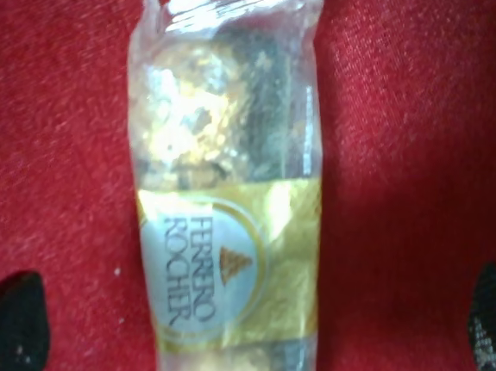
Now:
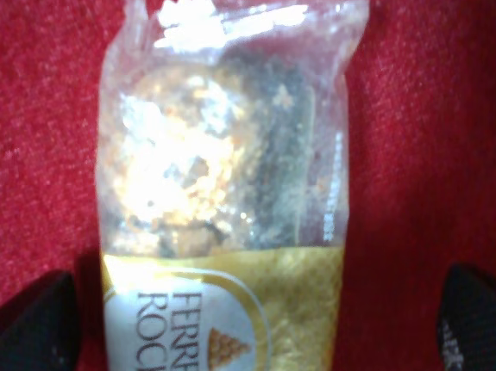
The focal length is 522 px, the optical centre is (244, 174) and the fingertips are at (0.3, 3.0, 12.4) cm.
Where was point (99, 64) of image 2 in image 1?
[125, 49]
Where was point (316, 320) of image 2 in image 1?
[302, 237]
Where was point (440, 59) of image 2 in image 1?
[394, 29]
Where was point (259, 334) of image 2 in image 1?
[258, 250]
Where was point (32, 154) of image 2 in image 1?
[76, 126]
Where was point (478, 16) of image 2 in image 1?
out of view
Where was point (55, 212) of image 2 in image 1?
[96, 172]
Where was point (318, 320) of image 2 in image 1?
[304, 237]
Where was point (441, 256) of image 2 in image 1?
[408, 193]
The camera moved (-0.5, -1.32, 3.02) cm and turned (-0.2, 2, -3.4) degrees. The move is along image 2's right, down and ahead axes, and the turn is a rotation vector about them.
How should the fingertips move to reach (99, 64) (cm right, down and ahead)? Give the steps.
Same point in image 1: (125, 49)
Lens distortion: small
With the camera's turn undone = (125, 49) rotated by (0.2, -2, 3.4) degrees = (113, 39)
Parallax in y = 39 − 64 = -25 px
Pixels from centre = 39 − 174 = -135 px
Depth = (focal length × move down − pixels from centre × move ahead) / parallax = (522 × (-1.32) − (-135) × 3.02) / (-25) = (-689.04 − (-407.7)) / (-25) = -281.34 / (-25) = 11.3 cm
Right of the camera = (x − centre x) × depth / focal length = (99 − 244) × 11.3 / 522 = -3.1 cm
Down from the camera = (y − centre y) × depth / focal length = (64 − 174) × 11.3 / 522 = -2.4 cm
Offset = (right, down, depth) − fingertips = (-3.1, -2.4, 11.3) − (0.3, 3.0, 12.4) = (-3.4, -5.4, -1.1) cm
Is that point where the fingertips would close? no
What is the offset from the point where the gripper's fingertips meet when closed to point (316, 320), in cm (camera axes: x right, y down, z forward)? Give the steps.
Same point in image 1: (302, 237)
Lens distortion: small
With the camera's turn undone = (302, 237) rotated by (0.2, -2, 3.4) degrees = (280, 238)
Parallax in y = 238 − 320 = -82 px
Pixels from centre = 238 − 174 = 64 px
Depth = (focal length × move down − pixels from centre × move ahead) / parallax = (522 × (-1.32) − 64 × 3.02) / (-82) = (-689.04 − 193.28) / (-82) = -882.32 / (-82) = 10.8 cm
Right of the camera = (x − centre x) × depth / focal length = (316 − 244) × 10.8 / 522 = 1.5 cm
Down from the camera = (y − centre y) × depth / focal length = (320 − 174) × 10.8 / 522 = 3.0 cm
Offset = (right, down, depth) − fingertips = (1.5, 3.0, 10.8) − (0.3, 3.0, 12.4) = (1.2, 0.0, -1.6) cm
Is that point where the fingertips would close? yes
